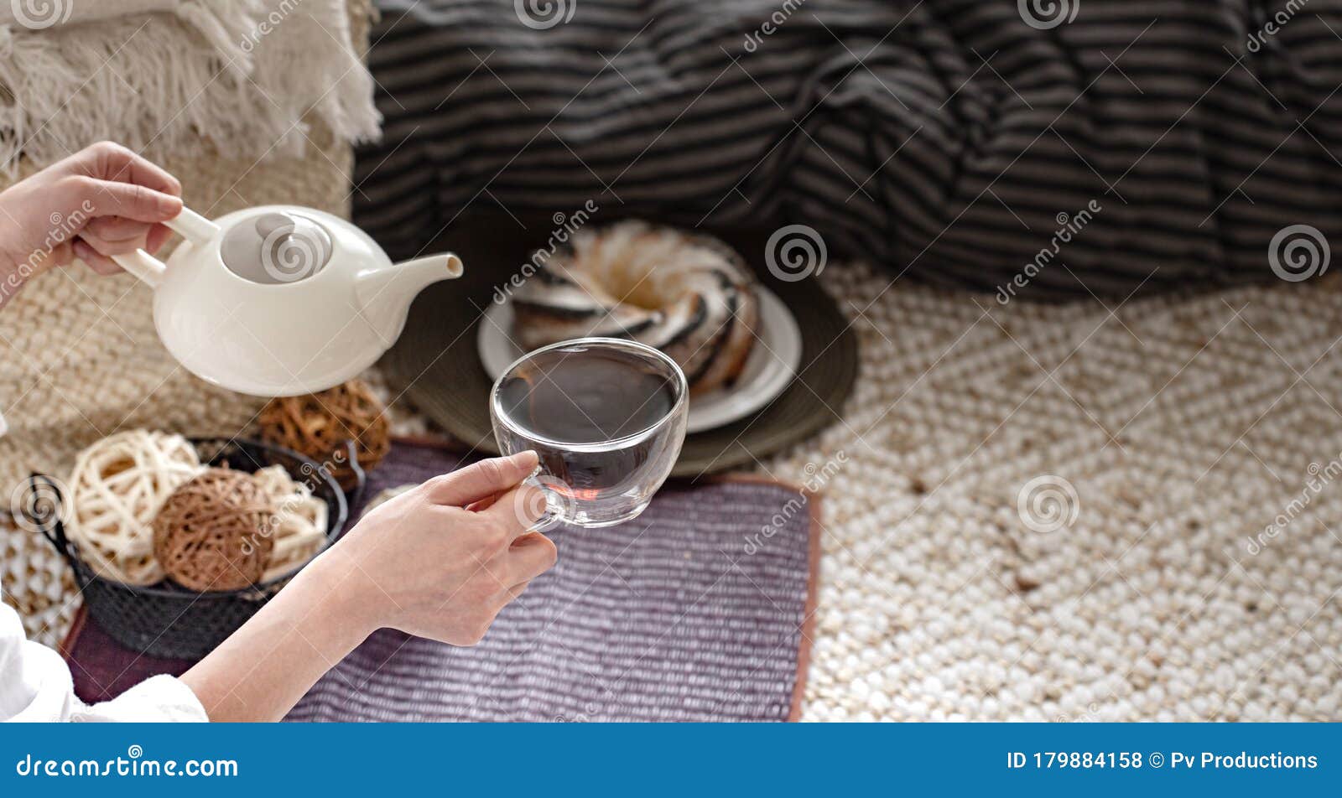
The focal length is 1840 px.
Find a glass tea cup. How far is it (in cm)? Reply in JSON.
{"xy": [594, 426], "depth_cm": 92.7}
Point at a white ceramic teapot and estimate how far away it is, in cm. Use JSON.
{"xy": [279, 297], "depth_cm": 92.7}
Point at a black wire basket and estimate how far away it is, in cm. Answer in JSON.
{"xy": [178, 603], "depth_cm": 111.7}
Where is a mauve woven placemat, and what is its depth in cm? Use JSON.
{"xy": [590, 624], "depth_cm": 121.1}
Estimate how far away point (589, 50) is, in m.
1.454
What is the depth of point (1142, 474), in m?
1.344
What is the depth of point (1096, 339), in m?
1.470
